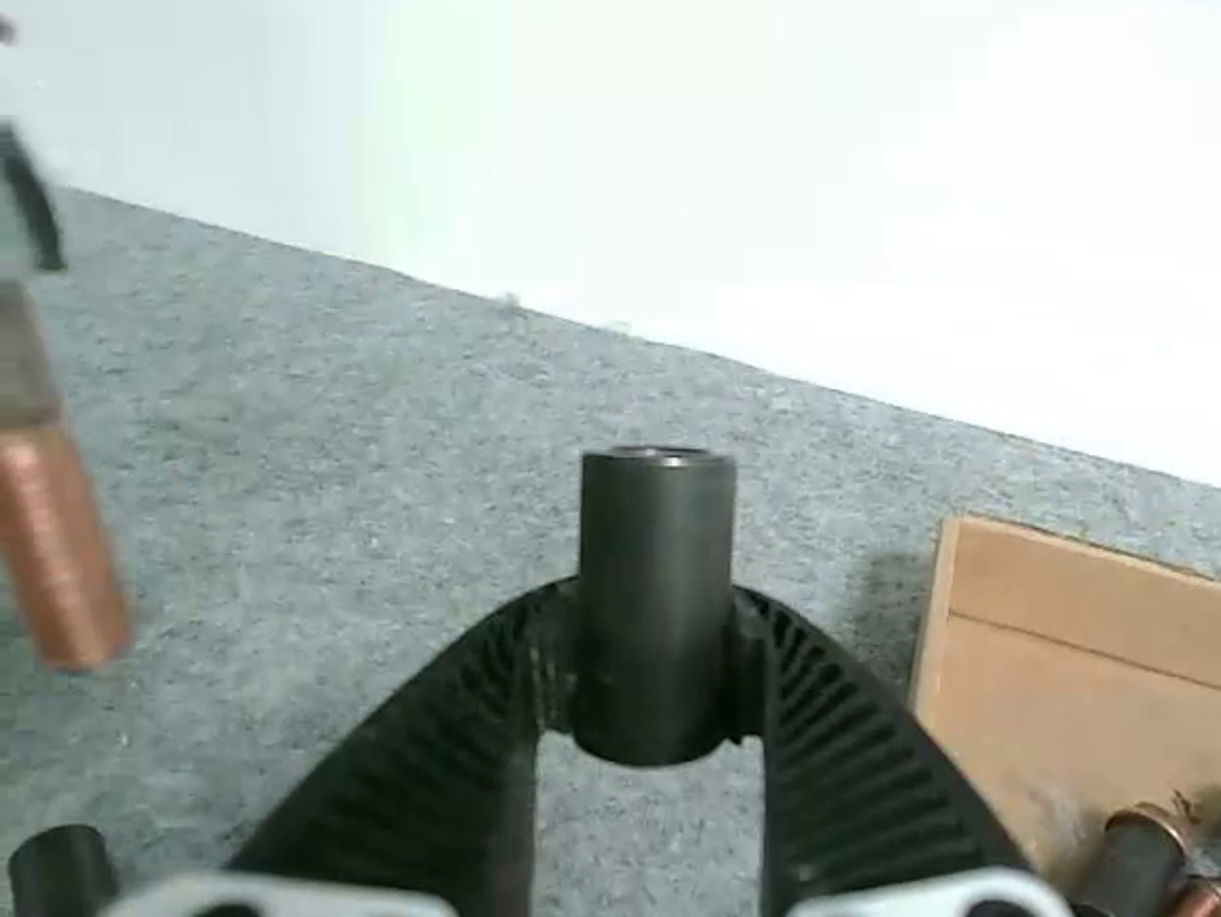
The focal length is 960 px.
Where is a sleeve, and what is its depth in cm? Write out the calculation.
Pixel: (656, 592)
Edge pixels: (648, 767), (658, 448)
Size in the image = sqrt((658 - 648)^2 + (767 - 448)^2) = 319 px
Actual size ≈ 3.8 cm
Distance = focal length * actual size / size in the image = 960 * 3.8 / 319 = 11.4 cm
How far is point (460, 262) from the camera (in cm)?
51.9
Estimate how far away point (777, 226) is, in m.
0.456
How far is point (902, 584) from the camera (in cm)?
35.0
